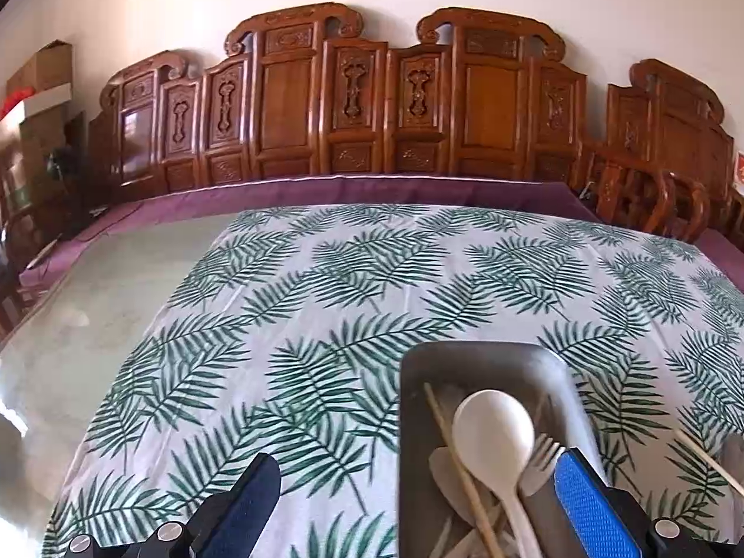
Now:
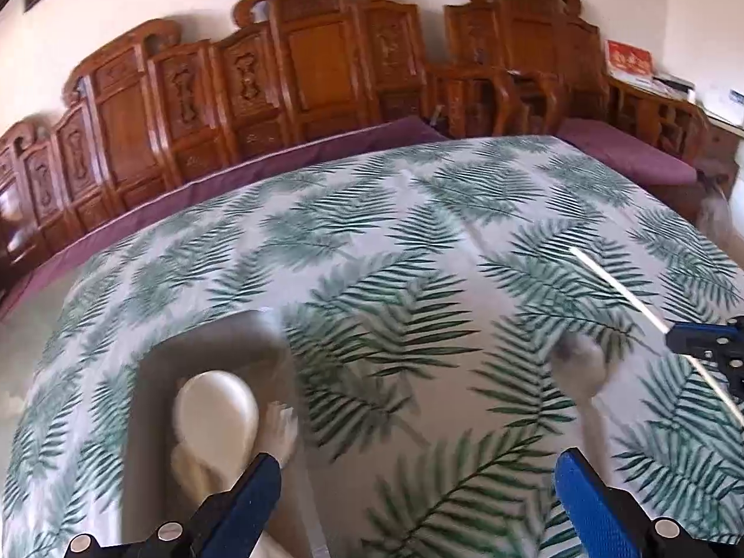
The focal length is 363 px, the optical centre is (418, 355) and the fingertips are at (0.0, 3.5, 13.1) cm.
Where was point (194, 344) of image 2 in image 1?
[465, 356]
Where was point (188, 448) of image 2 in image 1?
[456, 454]
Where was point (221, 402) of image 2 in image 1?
[502, 421]
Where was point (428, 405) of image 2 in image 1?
[640, 464]
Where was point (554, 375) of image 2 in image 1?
[716, 460]
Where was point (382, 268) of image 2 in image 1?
[594, 337]
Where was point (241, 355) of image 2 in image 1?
[509, 380]
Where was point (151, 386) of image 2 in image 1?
[413, 381]
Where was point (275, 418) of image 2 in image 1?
[541, 449]
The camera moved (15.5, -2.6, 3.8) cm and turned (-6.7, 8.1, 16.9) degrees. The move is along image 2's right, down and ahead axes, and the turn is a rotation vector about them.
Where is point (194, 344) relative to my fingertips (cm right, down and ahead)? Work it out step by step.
Same point in image 1: (465, 356)
Lens distortion: too large to triangulate
Depth: about 23.0 cm
Right of the camera: about -16.5 cm
Down from the camera: about -0.8 cm
From the fingertips = (right, down, depth) - fingertips = (-16.5, -0.8, 23.0) - (0.0, 3.5, 13.1) = (-16.5, -4.3, 9.9) cm
If I closed now, would that point be between the fingertips? no
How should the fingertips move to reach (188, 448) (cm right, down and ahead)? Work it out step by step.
Same point in image 1: (456, 454)
Lens distortion: too large to triangulate
Depth: about 19.4 cm
Right of the camera: about -14.8 cm
Down from the camera: about 6.0 cm
From the fingertips = (right, down, depth) - fingertips = (-14.8, 6.0, 19.4) - (0.0, 3.5, 13.1) = (-14.8, 2.5, 6.3) cm
If I closed now, would that point be between the fingertips? no
